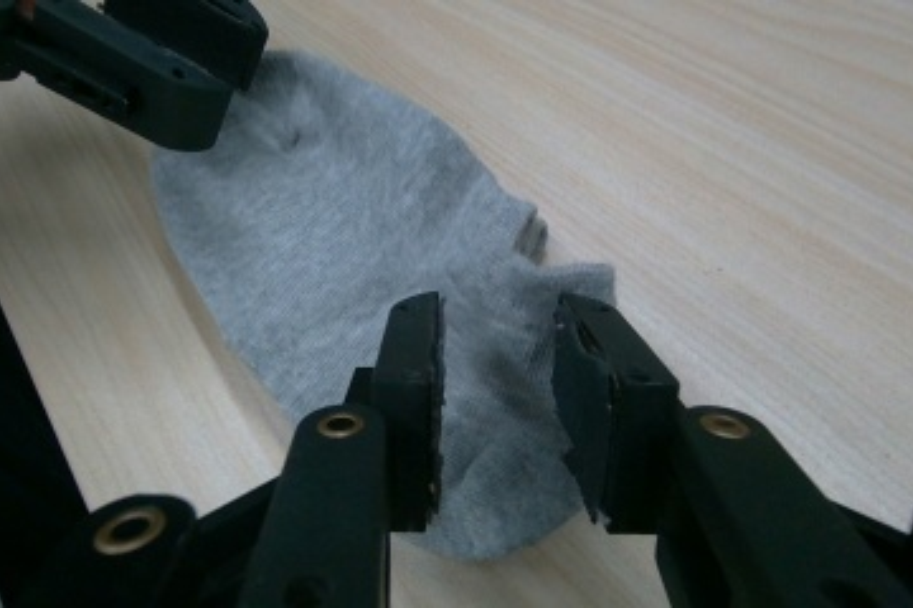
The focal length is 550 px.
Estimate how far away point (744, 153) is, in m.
0.163
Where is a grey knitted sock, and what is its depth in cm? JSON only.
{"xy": [341, 211], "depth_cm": 16.7}
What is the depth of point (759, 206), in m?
0.154
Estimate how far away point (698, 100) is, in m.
0.176
